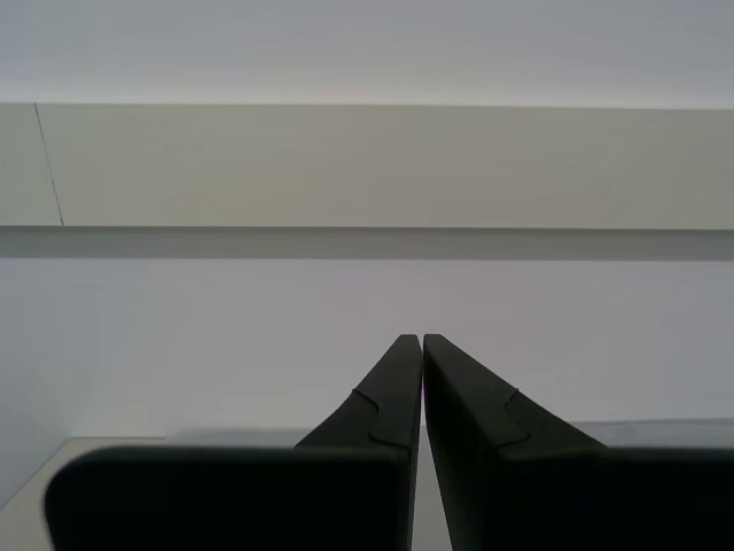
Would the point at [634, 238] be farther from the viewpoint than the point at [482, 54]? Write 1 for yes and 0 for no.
1
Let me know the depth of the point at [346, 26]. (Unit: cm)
45.0 cm
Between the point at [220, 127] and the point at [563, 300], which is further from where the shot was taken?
the point at [563, 300]
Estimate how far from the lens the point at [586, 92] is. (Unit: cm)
47.5 cm
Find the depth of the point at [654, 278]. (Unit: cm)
55.2 cm
